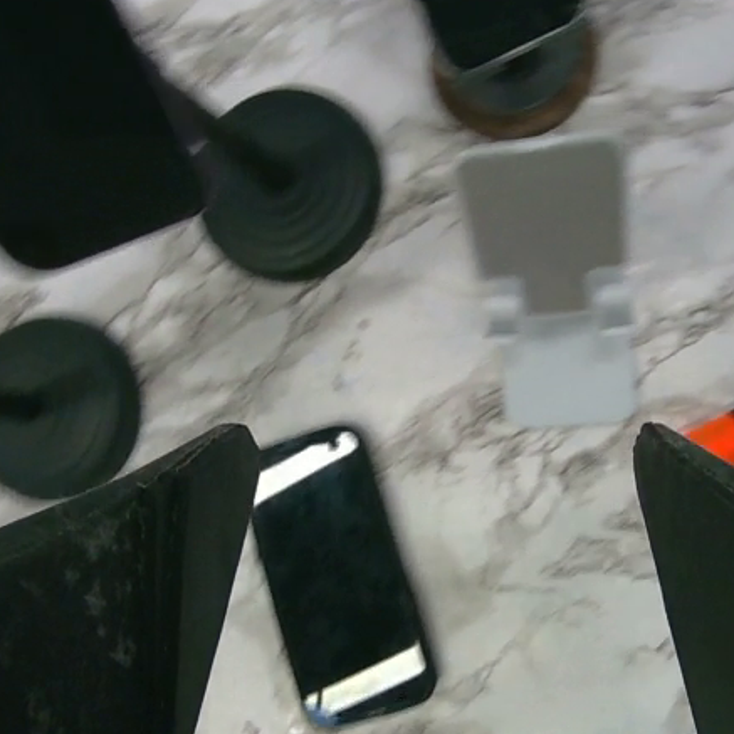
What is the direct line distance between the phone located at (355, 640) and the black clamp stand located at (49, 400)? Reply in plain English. I get 22.1 centimetres.
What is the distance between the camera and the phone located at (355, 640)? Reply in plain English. The depth is 33.9 centimetres.
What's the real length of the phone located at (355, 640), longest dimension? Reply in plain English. My estimate is 14.8 centimetres.
